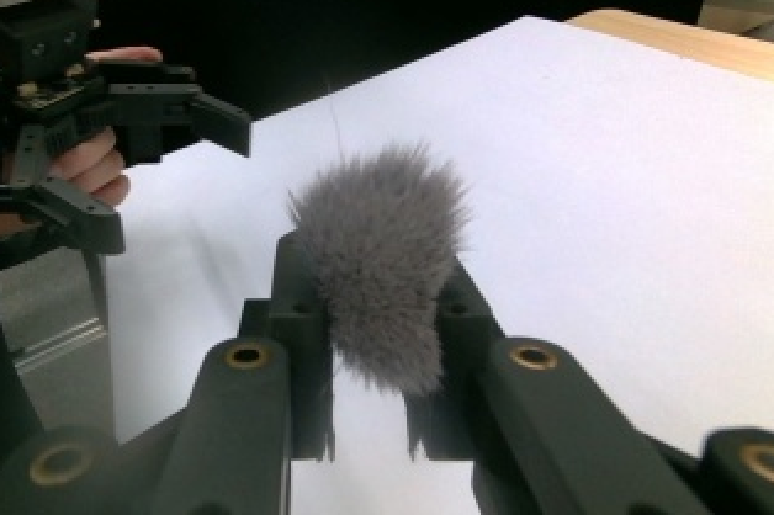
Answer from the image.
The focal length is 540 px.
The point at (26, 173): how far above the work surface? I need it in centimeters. 14.0 cm
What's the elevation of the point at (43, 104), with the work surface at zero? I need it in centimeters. 15.1 cm
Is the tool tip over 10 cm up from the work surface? yes
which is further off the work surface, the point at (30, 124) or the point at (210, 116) the point at (30, 124)
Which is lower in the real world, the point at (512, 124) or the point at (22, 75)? the point at (512, 124)
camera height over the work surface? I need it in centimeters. 22.9 cm
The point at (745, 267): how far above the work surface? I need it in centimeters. 0.0 cm
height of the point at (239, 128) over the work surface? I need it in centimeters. 10.8 cm
